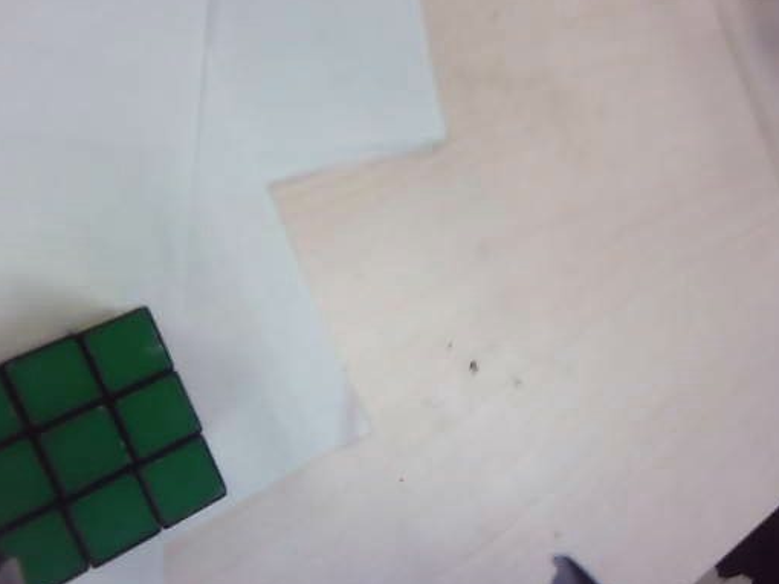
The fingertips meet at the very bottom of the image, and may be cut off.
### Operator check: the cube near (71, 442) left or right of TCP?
left

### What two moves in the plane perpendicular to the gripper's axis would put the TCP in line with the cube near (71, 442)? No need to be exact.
left: 60mm, down: 39mm

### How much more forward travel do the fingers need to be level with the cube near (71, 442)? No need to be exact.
68mm

